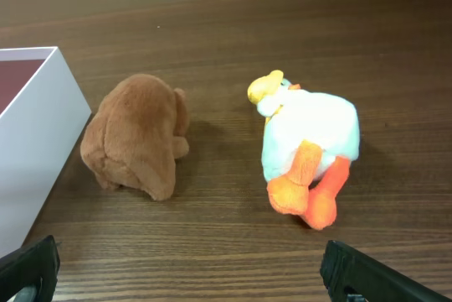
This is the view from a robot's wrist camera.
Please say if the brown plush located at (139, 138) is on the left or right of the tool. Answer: Left
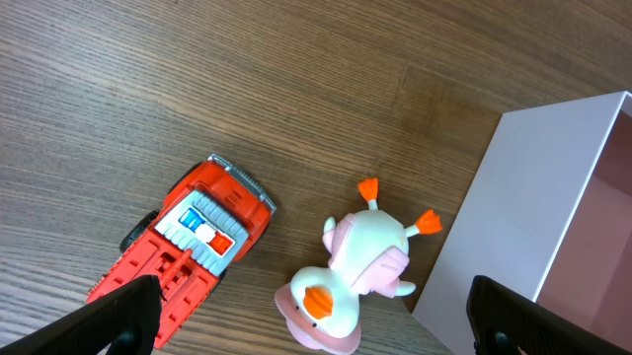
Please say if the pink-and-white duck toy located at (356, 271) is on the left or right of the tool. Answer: Right
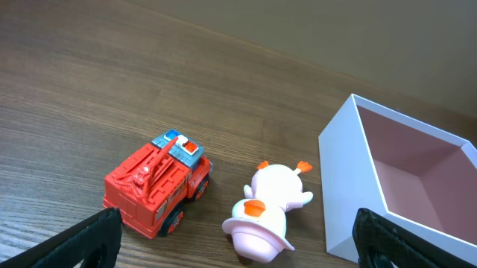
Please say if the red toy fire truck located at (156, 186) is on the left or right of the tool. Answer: Left
